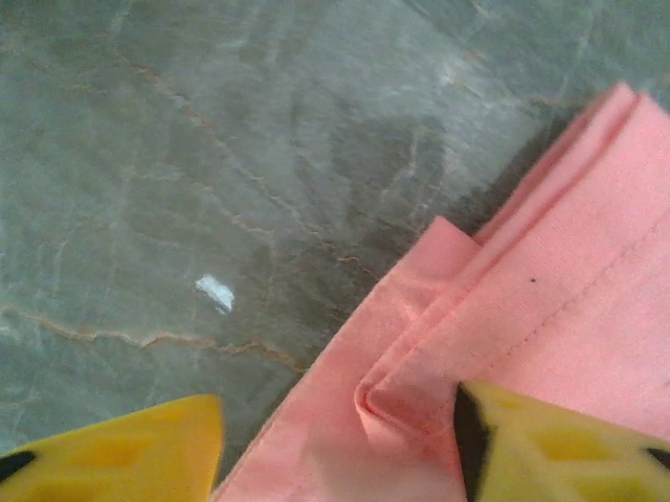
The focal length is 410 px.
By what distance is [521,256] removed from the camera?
9.4cm

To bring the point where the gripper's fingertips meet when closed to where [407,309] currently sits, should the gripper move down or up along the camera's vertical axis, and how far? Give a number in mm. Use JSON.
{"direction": "up", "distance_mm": 21}

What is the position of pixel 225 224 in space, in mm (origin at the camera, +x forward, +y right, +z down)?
(107, -27, -7)

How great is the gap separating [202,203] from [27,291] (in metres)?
0.06

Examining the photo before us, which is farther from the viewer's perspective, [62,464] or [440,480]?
[440,480]

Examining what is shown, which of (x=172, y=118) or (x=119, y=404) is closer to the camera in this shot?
(x=172, y=118)

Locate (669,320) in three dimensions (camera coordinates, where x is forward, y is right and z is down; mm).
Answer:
(96, 80, 16)

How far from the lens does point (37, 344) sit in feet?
0.40

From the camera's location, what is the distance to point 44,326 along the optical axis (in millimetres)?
121

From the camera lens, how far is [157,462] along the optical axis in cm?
6.4

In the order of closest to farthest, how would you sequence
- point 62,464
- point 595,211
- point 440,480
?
point 62,464
point 595,211
point 440,480

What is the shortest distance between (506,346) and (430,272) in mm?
26

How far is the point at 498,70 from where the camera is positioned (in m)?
0.09

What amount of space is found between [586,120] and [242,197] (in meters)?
0.08

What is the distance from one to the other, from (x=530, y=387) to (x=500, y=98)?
7.0 cm

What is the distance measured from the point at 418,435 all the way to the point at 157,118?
105mm

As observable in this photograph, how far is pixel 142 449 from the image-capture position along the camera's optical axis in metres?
0.07

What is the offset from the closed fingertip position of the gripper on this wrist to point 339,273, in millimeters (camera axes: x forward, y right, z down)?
(13, 1, -29)

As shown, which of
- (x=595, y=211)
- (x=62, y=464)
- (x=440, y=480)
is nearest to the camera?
(x=62, y=464)

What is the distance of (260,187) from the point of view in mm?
104

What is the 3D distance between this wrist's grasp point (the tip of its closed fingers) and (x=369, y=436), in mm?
23

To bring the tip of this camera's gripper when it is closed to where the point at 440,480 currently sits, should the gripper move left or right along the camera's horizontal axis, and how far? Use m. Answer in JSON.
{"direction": "right", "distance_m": 0.029}

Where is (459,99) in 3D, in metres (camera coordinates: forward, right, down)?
(0.094, 0.030, -0.035)

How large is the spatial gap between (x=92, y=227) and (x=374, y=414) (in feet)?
0.30

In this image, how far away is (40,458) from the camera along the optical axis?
2.52 inches

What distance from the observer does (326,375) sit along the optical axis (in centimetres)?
10.8

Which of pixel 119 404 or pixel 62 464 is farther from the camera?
pixel 119 404
